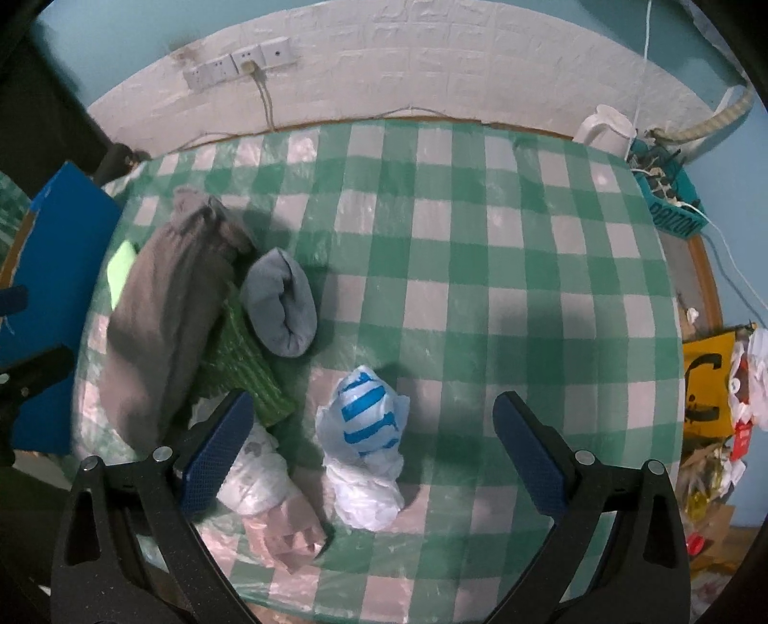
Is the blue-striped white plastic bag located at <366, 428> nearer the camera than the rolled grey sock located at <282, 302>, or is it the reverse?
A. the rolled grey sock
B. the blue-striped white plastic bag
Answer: B
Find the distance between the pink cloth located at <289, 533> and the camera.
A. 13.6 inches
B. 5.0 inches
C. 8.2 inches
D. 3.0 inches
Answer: B
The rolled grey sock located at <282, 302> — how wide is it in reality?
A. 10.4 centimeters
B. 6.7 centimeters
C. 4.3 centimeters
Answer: C
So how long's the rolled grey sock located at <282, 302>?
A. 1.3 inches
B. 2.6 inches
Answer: B
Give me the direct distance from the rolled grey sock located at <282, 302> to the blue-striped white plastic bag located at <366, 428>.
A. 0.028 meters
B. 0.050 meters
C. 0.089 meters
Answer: C
